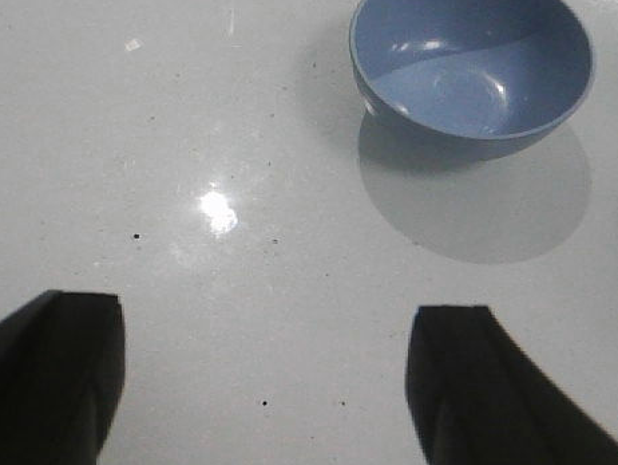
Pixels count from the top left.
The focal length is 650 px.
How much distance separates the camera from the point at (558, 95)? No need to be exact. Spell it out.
Three hundred seventy-three millimetres.
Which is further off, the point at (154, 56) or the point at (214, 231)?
The point at (154, 56).
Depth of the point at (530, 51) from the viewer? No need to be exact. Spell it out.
Four hundred four millimetres.
